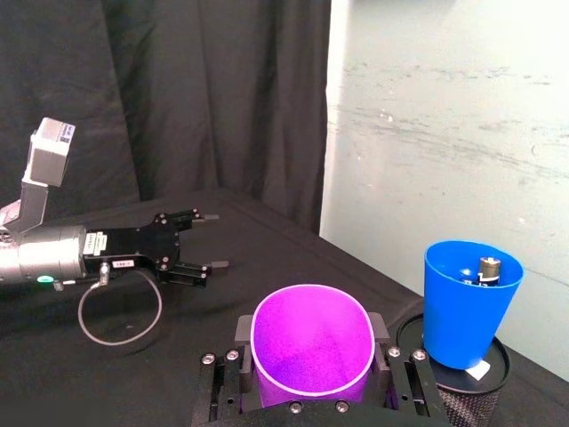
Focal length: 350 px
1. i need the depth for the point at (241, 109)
About 0.861 meters.
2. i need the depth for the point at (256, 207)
About 0.799 meters.
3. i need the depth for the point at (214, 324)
About 0.445 meters.
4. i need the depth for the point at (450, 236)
About 0.764 meters.
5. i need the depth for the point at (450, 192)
About 0.740 meters.
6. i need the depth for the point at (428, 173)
About 0.772 meters.
